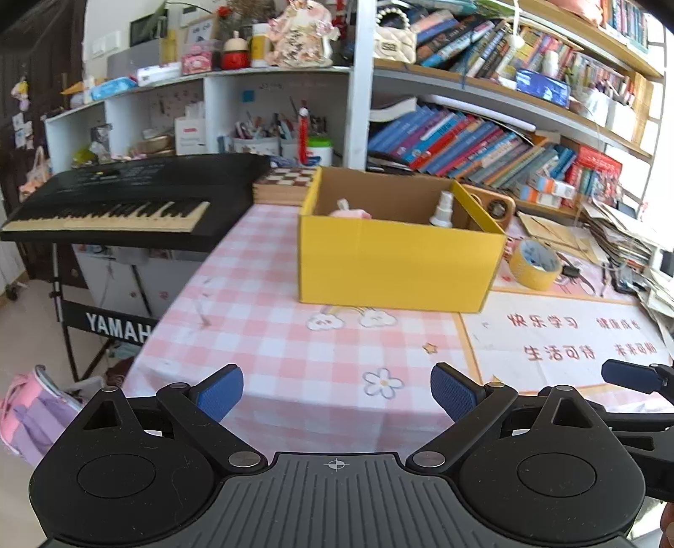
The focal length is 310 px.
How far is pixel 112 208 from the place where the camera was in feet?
1.93

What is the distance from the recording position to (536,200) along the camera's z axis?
73.1cm

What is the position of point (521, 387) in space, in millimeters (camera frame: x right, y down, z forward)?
(206, 107, 298)

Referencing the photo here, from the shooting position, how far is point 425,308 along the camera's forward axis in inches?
15.41

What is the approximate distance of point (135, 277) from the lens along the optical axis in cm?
105.0

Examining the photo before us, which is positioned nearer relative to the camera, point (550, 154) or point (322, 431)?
point (322, 431)

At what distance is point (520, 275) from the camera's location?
459 mm

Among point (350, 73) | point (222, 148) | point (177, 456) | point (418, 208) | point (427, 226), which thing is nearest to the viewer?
point (177, 456)

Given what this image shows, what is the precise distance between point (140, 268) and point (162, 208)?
0.60 metres

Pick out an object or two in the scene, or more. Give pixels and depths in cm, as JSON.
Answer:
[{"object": "chessboard", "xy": [286, 179], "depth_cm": 65.1}, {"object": "black keyboard", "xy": [122, 202], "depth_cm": 60.6}, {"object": "pink checked tablecloth", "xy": [269, 303], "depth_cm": 38.7}]

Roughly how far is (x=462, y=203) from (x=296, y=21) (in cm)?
55.0

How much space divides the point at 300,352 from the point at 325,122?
80.0cm

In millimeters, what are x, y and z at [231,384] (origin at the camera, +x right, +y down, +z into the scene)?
(-44, 38, 120)

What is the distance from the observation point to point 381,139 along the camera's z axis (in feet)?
2.47

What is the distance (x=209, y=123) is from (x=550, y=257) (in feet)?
2.91

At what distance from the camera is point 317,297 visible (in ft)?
1.26

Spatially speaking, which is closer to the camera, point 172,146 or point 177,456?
point 177,456

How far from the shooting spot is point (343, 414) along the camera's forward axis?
0.922ft
